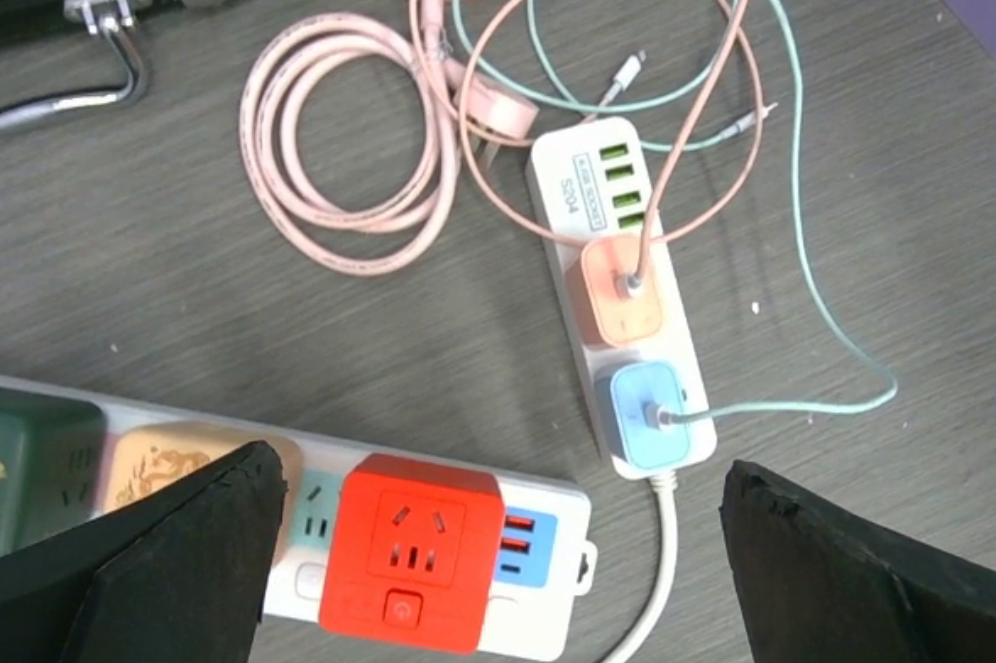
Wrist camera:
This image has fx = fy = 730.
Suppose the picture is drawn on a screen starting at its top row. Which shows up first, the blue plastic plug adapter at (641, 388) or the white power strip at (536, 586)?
the blue plastic plug adapter
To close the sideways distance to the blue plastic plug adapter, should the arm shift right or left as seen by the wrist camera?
right
